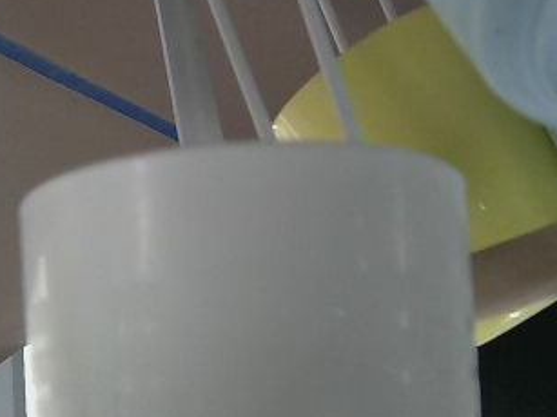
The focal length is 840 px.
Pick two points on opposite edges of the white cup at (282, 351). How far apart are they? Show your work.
Real span ~ 5.3 cm
Edges: (32, 363), (472, 343)
Span in the image = sqrt((472 - 32)**2 + (363 - 343)**2) = 440 px
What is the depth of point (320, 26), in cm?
18.9
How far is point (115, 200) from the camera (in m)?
0.094
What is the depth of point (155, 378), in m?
0.089
